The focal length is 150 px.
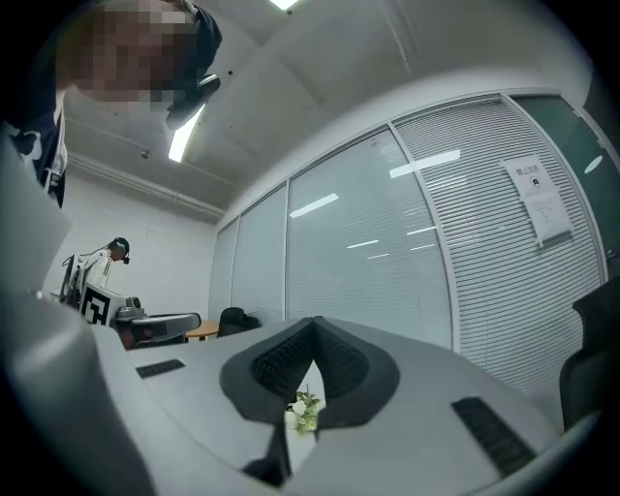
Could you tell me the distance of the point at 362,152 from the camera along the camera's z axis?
1.01 metres

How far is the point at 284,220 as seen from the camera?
1419mm

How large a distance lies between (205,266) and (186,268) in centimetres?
39.1

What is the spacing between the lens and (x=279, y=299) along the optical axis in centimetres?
121.0

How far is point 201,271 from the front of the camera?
251.8 centimetres

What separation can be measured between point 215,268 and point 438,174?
327.9 cm

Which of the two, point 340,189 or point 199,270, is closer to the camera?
point 340,189

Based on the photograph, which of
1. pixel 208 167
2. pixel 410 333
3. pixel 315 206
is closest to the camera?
pixel 410 333

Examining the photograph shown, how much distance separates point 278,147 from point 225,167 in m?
1.53

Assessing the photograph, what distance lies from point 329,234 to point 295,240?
0.34 m

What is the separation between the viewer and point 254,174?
2.31 m

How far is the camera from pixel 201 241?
2689mm

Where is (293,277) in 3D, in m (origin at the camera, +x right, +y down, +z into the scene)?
(-0.156, 0.256, 1.179)

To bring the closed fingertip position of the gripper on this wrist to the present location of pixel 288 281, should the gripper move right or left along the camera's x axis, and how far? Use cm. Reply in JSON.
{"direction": "left", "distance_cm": 19.3}

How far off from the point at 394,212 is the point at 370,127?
2.711 ft

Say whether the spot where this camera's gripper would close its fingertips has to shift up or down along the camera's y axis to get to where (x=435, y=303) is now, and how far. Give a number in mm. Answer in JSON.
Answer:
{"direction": "down", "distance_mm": 220}

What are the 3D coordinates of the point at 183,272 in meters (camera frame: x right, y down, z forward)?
(-2.458, 0.504, 2.255)

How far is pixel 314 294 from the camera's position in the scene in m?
1.01

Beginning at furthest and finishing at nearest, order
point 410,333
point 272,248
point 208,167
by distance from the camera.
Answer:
point 208,167 → point 272,248 → point 410,333

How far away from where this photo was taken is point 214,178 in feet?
9.02

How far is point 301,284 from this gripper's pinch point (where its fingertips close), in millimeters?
1024

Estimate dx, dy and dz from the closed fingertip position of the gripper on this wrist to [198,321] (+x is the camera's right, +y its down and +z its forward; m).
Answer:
(-0.171, 0.064, 0.074)

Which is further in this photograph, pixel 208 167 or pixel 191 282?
pixel 208 167

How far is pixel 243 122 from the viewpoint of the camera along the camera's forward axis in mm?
1880

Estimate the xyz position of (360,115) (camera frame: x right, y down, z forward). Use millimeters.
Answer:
(476, -1278, 1111)

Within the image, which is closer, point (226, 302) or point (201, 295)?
point (226, 302)

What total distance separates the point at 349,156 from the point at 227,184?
2.99 metres
